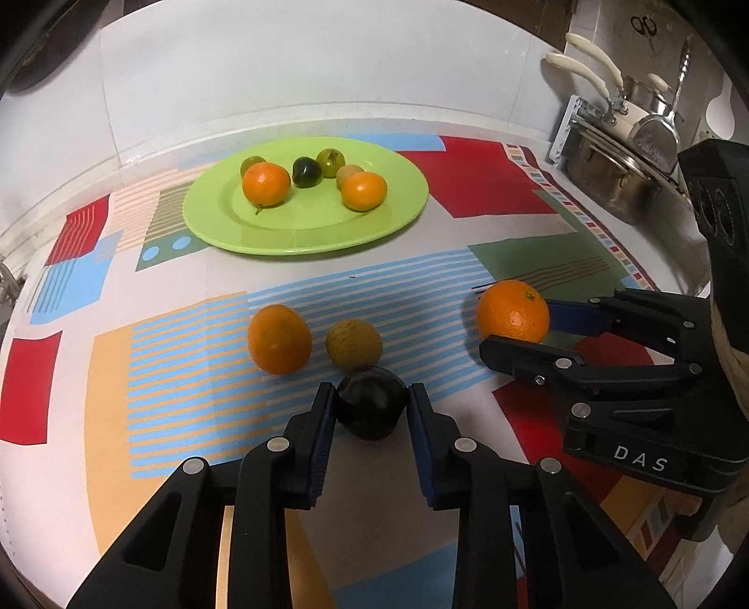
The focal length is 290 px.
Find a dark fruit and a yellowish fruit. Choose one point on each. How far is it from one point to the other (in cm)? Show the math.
Dark fruit: at (373, 398), depth: about 10.3 cm
Yellowish fruit: at (352, 341), depth: about 13.0 cm
Difference across the image: about 2.1 cm
Depth difference = 13.0 - 10.3 = 2.7 cm
Total distance = sqrt(difference across the image^2 + depth difference^2) = sqrt(2.1^2 + 2.7^2) = 3.4 cm
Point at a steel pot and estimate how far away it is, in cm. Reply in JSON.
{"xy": [591, 153], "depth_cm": 32.1}
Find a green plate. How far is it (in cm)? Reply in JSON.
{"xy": [313, 220], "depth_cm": 20.8}
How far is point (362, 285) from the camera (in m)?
0.18
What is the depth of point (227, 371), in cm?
13.5
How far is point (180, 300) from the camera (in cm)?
15.8
